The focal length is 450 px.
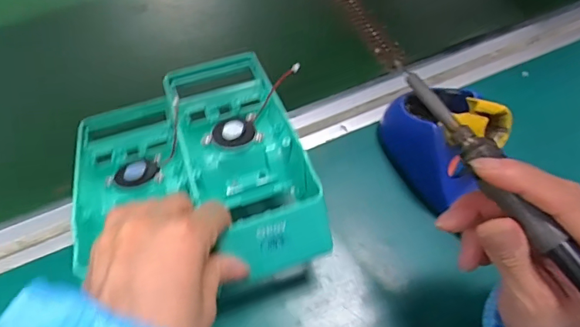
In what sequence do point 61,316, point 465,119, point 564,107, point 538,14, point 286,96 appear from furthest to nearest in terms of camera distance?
point 286,96 > point 538,14 > point 564,107 > point 465,119 > point 61,316

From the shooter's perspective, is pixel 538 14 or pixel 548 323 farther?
pixel 538 14

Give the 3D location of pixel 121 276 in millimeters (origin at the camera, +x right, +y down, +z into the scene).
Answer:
(-79, 53, 211)

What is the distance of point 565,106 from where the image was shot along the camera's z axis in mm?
477

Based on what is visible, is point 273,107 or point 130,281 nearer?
point 130,281

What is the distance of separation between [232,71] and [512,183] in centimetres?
24.4

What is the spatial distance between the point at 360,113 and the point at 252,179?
5.45 inches

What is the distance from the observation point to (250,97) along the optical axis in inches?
14.27

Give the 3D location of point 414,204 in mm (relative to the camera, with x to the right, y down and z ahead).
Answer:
(110, 36, 399)

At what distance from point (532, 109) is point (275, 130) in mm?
337

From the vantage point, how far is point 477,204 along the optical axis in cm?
24.0

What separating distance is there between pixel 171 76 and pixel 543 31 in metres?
0.40

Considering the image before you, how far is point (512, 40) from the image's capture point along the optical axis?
483 mm

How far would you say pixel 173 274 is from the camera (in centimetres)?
21.4

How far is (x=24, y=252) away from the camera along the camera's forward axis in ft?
1.22

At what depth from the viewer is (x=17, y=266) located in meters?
0.36

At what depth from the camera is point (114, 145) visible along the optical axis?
364 mm

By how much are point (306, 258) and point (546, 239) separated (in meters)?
0.14

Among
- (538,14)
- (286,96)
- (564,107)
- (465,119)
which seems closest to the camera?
(465,119)

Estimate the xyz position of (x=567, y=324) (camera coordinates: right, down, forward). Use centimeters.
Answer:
(13.9, 8.1, 22.6)

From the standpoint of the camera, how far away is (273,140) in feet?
1.13

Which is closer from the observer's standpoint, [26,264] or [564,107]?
[26,264]

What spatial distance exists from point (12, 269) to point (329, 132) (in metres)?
0.29
